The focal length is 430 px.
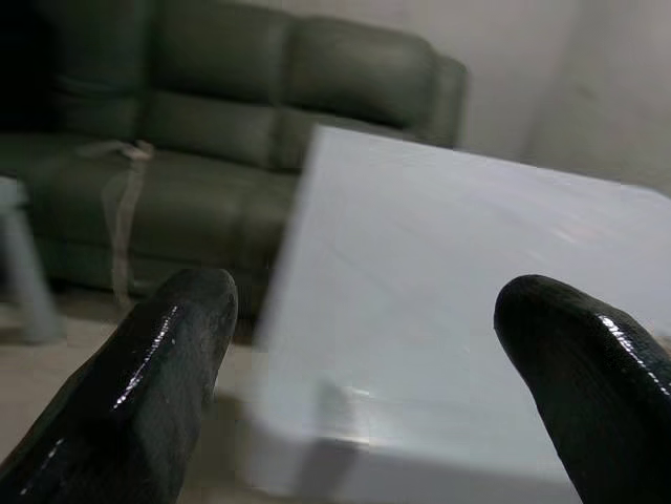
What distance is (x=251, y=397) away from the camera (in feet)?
0.717

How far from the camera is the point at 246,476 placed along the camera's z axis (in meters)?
0.198

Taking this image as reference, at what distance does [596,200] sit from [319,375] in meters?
0.822

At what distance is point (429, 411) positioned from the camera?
0.777ft

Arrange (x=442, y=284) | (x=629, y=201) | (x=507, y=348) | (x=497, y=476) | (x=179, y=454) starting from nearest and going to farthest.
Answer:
(x=179, y=454) → (x=507, y=348) → (x=497, y=476) → (x=442, y=284) → (x=629, y=201)

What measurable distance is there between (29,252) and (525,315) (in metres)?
1.148

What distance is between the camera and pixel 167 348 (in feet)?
0.216

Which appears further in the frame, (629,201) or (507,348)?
(629,201)

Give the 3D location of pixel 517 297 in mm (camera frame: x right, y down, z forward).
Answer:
(39, 10, 94)

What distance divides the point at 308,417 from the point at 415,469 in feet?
0.188

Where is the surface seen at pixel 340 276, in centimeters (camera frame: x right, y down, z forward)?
(0.1, 2.1, 35.3)

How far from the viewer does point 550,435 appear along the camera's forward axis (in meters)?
0.083

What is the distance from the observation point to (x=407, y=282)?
36.7 centimetres

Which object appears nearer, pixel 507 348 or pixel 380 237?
pixel 507 348

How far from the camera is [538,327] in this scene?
0.086 metres

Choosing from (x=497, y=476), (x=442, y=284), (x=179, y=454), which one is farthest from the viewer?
(x=442, y=284)

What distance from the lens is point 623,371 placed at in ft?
0.209

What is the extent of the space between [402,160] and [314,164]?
0.747ft

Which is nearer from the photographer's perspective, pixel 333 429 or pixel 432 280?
pixel 333 429

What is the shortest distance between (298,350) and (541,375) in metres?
0.187

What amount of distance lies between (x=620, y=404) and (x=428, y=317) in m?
0.263

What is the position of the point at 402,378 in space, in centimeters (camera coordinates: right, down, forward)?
(3.8, 7.6, 25.6)

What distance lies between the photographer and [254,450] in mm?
197
